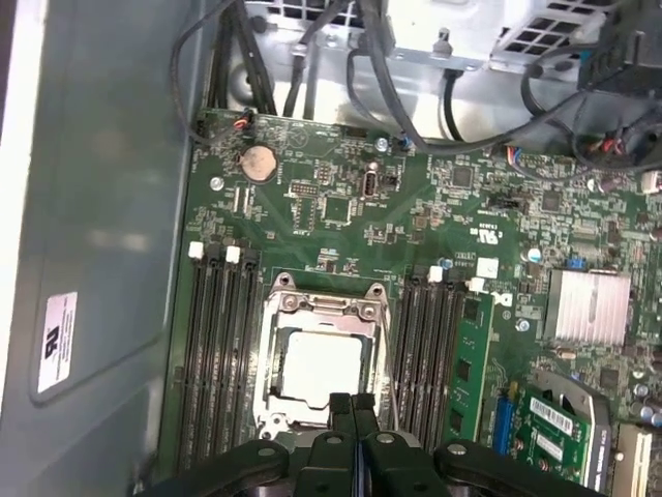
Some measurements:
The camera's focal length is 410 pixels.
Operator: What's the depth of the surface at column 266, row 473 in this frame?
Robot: approximately 103 mm
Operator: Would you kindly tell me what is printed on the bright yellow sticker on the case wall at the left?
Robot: The sticker is white, with "NP" on it.
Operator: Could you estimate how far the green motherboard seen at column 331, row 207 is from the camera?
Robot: approximately 246 mm
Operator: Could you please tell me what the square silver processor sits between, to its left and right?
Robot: Two banks of memory slots.
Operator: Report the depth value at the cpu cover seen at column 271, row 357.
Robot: approximately 239 mm
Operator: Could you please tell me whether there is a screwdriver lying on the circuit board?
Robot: No, there is no screwdriver lying on the circuit board.
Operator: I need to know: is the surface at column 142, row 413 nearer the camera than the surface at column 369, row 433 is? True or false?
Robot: false
